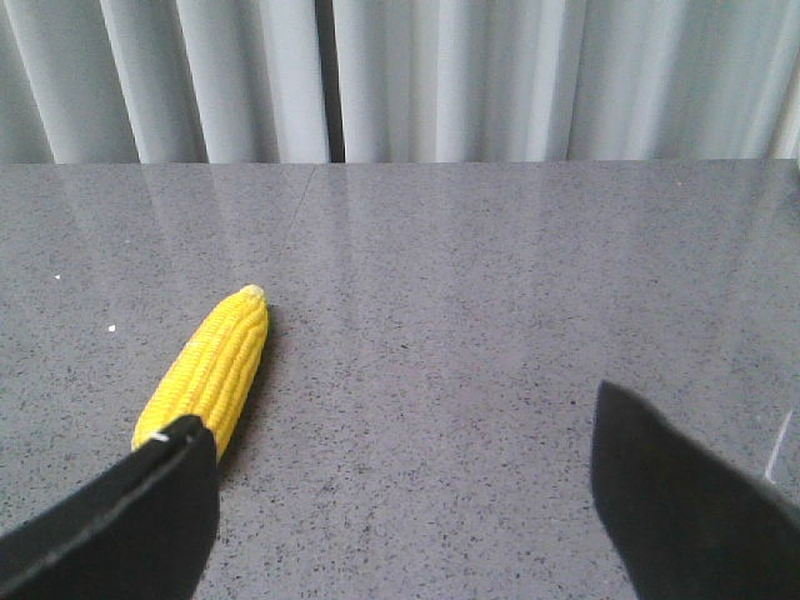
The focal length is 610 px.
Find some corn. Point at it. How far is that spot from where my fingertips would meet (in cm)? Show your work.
Where the fingertips would meet: at (412, 454), depth ≈ 11.7 cm
Corn: at (206, 381), depth ≈ 36.3 cm
Ahead = object depth - fingertip depth = 36.3 - 11.7 = 24.6 cm
Right of the fingertips ≈ -11.4 cm
Down from the fingertips ≈ 2.5 cm
Distance = sqrt(ahead^2 + right^2 + down^2) = sqrt(24.6^2 + (-11.4)^2 + 2.5^2) = 27.2 cm
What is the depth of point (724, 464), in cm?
8.9
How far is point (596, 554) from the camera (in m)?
0.316
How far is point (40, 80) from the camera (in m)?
0.722
